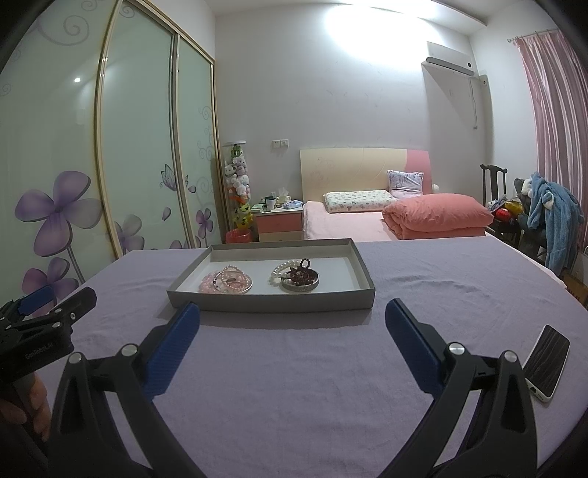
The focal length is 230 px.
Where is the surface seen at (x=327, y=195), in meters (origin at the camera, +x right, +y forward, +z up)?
(0.331, 2.175, 0.440)

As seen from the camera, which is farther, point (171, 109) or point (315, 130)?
point (315, 130)

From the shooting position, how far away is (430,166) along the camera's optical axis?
2.122 m

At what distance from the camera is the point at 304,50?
183.9 centimetres

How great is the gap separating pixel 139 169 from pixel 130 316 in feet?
3.733

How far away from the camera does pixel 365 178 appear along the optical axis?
87.72 inches

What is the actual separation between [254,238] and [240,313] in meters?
2.021

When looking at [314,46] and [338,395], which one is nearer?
[338,395]

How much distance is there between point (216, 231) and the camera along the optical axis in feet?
7.278

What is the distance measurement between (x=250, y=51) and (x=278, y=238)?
7.124 ft

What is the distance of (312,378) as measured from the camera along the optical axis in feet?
0.675

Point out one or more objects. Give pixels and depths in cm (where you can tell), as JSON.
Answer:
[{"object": "phone", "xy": [546, 362]}, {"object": "dish", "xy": [300, 280], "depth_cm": 38.1}, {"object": "tray", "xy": [272, 303], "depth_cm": 31.0}]

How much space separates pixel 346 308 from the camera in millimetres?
308

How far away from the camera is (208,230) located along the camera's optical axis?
201.7 cm

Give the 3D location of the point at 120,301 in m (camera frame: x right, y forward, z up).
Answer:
(-0.347, 0.343, -0.124)

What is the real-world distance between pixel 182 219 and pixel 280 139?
130.9cm

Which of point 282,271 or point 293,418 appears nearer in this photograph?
point 293,418

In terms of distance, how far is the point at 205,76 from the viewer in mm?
1775
